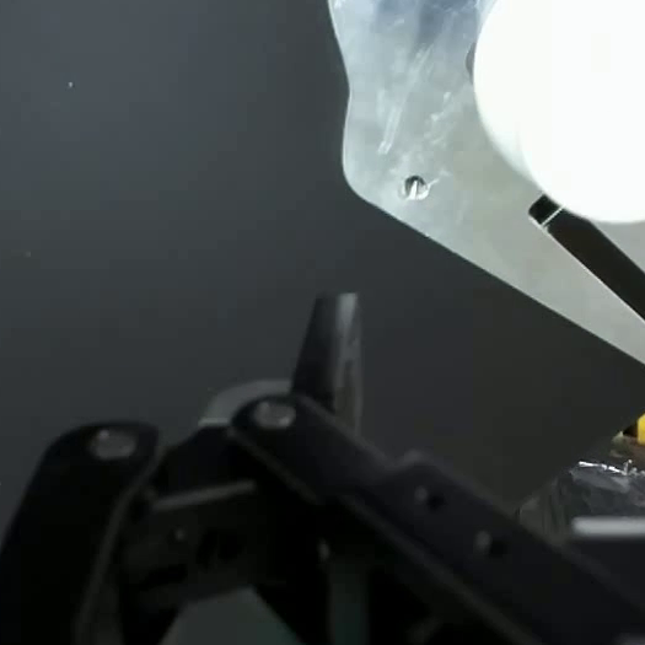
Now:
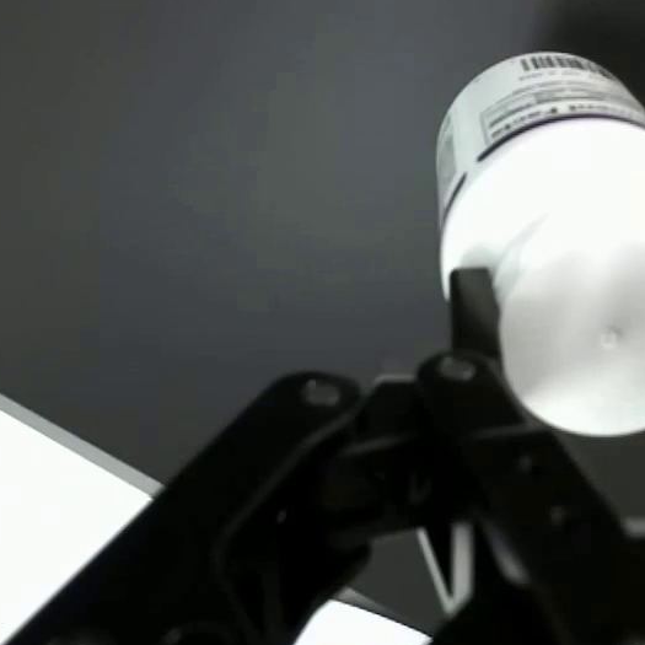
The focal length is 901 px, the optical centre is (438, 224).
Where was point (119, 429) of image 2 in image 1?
out of view
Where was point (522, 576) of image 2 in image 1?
on the gripper
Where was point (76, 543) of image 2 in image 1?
out of view
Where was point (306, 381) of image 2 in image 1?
on the gripper
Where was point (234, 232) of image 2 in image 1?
out of view
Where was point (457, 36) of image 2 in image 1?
out of view
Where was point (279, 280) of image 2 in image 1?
out of view
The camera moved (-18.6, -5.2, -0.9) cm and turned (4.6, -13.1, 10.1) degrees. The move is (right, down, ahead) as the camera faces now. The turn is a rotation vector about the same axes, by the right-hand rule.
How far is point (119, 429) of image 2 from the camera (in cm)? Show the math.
Match in image 1: out of view, so can't triangulate
Depth by eye ≈ 39.3 cm
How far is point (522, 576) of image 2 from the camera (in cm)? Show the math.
Match in image 1: it moves with the camera, so can't triangulate
Depth by eye ≈ 8.2 cm
